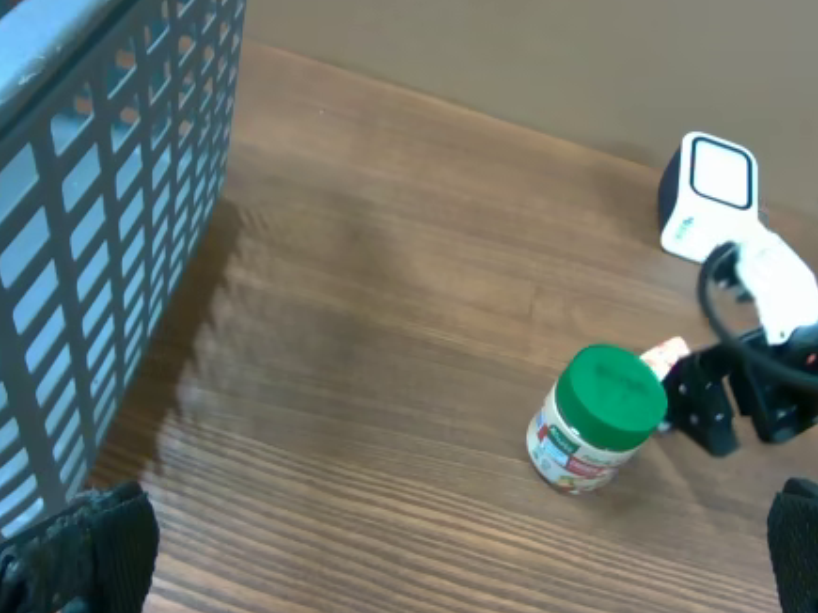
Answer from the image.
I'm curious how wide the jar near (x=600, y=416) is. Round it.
roughly 6cm
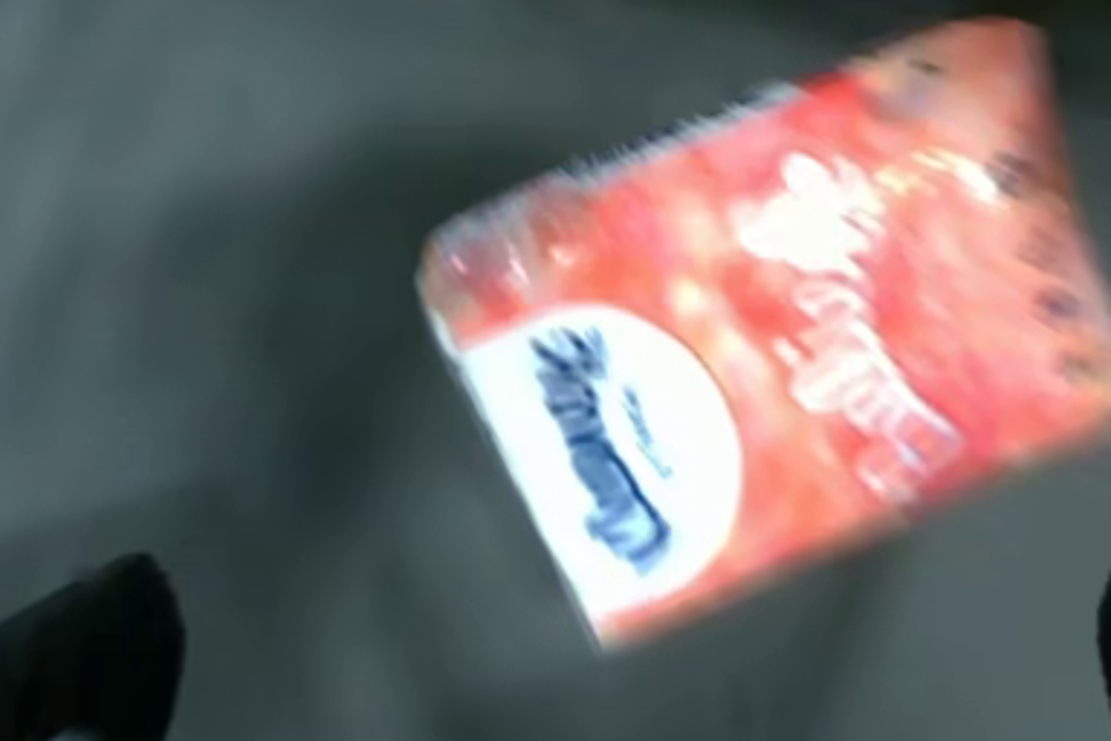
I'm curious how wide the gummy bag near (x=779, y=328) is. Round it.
roughly 5cm
